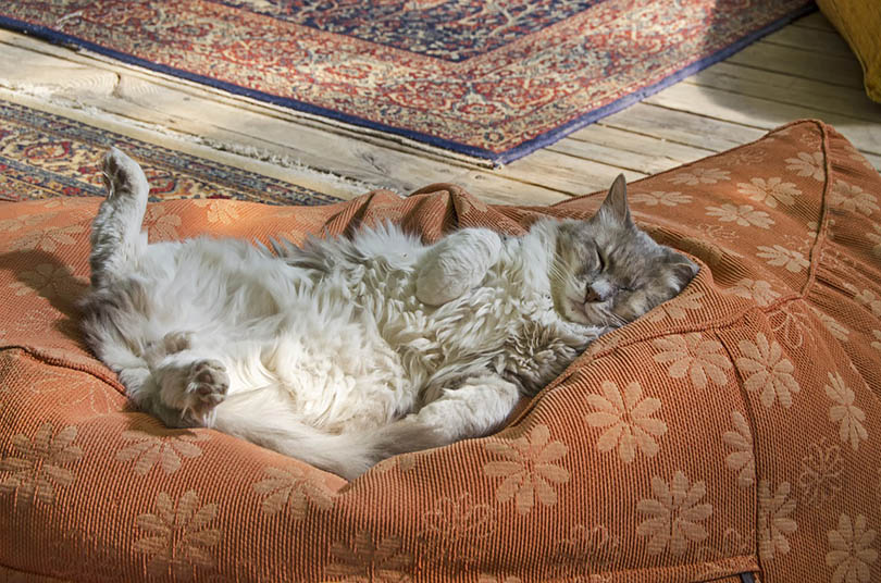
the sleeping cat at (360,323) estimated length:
46.0 centimetres
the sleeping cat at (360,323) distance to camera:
99.7 centimetres
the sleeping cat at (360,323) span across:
17.3 centimetres
